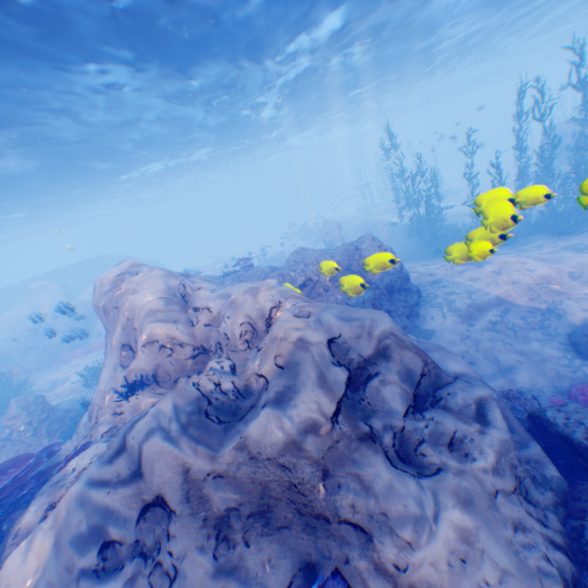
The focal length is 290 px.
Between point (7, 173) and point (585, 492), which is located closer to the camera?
point (585, 492)

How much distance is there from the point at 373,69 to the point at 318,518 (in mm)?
27857

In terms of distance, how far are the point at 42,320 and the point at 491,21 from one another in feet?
109

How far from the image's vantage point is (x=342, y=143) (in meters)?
63.7

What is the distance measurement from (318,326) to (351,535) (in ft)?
9.08

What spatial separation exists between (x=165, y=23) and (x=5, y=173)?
624 inches

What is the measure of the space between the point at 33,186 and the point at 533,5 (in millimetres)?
38379

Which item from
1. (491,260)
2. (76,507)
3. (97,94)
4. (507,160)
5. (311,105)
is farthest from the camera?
(507,160)

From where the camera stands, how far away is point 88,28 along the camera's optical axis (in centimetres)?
931

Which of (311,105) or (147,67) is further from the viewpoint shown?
(311,105)

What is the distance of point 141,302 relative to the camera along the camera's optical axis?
25.1 feet

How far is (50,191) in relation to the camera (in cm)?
2541

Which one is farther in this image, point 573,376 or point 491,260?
point 491,260

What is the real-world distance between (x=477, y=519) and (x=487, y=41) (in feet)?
117

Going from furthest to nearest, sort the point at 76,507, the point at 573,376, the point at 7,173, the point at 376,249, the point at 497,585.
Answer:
the point at 7,173, the point at 376,249, the point at 573,376, the point at 76,507, the point at 497,585

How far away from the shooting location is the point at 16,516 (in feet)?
21.9

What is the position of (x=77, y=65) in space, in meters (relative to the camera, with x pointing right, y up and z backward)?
(-7.97, 8.41, -10.83)

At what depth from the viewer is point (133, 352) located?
7.62m

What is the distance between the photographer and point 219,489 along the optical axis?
4.08m

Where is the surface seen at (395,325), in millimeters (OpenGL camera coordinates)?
(1810, -565, -5242)

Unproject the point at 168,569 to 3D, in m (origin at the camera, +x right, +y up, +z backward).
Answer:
(-1.66, -3.64, -3.88)

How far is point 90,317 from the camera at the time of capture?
2498cm

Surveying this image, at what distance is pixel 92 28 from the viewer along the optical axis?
9.33 metres
